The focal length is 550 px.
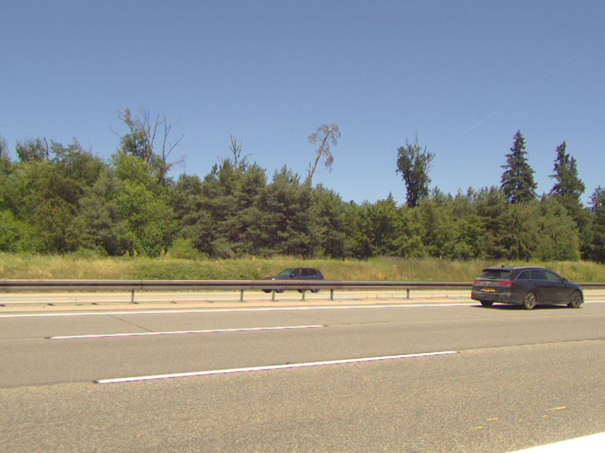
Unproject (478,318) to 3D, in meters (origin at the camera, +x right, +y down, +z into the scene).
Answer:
(4.35, 2.23, 14.35)

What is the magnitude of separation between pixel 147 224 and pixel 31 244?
38.4 ft

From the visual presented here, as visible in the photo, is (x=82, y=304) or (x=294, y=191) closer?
(x=82, y=304)

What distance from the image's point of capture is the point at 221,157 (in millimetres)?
72030

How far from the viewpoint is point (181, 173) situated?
68.0m

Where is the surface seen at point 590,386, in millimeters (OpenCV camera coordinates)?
(3388, 1839, 6897)

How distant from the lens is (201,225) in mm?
65308

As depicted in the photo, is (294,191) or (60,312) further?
(294,191)

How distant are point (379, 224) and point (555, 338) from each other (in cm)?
5864

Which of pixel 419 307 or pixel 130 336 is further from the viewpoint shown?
pixel 419 307

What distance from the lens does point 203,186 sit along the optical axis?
230 feet

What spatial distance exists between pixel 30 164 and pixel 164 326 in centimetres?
7398

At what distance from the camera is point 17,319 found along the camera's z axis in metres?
10.7

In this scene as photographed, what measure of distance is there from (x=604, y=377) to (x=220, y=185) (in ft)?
215

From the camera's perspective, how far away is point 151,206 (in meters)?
60.4

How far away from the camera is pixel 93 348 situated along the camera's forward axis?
797cm

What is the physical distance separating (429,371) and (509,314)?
9.06m

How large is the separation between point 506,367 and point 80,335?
6.81 meters

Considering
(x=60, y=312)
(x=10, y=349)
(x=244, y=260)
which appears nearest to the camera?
(x=10, y=349)

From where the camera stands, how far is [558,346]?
10.1 meters

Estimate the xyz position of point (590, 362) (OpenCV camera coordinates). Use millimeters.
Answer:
(4161, 1924, 8506)

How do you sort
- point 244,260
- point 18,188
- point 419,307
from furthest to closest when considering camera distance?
point 18,188, point 244,260, point 419,307

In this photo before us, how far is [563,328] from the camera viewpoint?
12.8 meters
